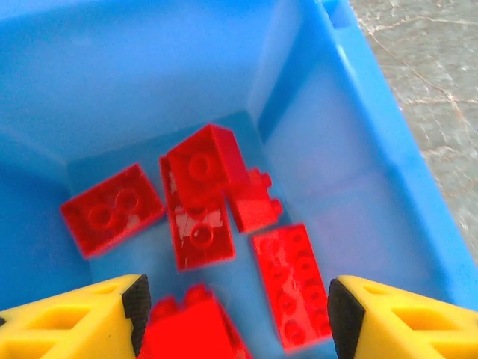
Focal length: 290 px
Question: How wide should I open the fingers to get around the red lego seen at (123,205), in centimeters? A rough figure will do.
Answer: 3 centimeters

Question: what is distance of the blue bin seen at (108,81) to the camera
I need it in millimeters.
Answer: 125 millimeters

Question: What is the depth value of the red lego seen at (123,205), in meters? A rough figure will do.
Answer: 0.16 meters

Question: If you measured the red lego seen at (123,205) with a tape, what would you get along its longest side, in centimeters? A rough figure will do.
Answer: 5 centimeters

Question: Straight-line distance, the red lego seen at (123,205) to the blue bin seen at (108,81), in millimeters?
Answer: 68 millimeters

